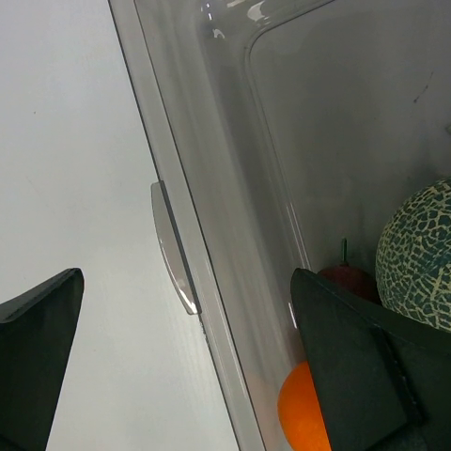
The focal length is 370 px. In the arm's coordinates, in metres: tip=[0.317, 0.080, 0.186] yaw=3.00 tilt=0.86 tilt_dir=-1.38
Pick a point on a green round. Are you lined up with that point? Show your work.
Green round: pixel (431, 257)
Going straight down, the gripper lands at: (259, 238)
Gap right in the picture ≈ 0.102 m
Gap up in the picture ≈ 0.002 m
Picture right, in the arm's axes = (cos(yaw), sin(yaw)) = (cos(3.00), sin(3.00)) = (-0.990, 0.141)
Picture up, in the arm's axes = (-sin(yaw), cos(yaw)) = (-0.141, -0.990)
Move = gap right × picture right + gap up × picture up = 0.102 × (-0.990, 0.141) + 0.002 × (-0.141, -0.990) = (-0.101, 0.012) m
New position = tip + move = (0.317, 0.080) + (-0.101, 0.012) = (0.216, 0.092) m
Distance to move = √((-0.101)² + 0.012²) = 0.102 m
Lined up (within 0.02 m)? 0.102 ≥ 0.02, so no
